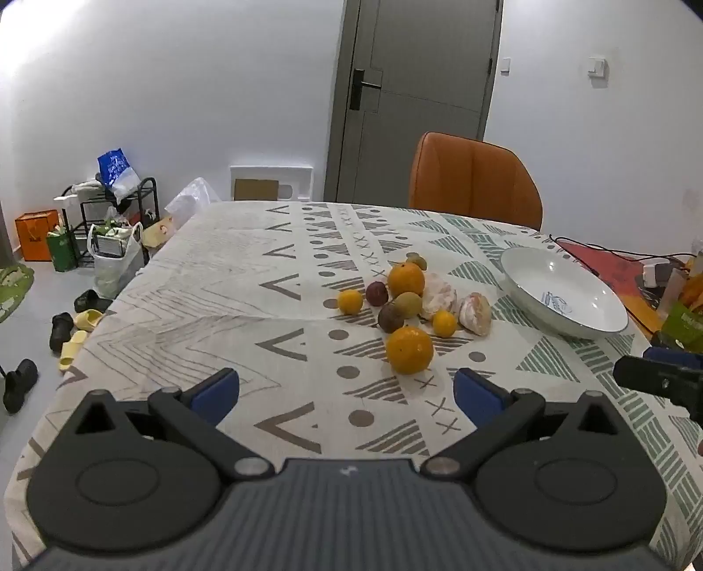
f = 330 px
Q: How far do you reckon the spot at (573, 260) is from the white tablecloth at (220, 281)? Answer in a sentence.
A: My estimate is 1.9 feet.
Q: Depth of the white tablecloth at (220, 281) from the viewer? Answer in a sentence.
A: It's about 1.1 feet away.
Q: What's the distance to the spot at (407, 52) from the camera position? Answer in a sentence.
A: I'd estimate 4.5 feet.
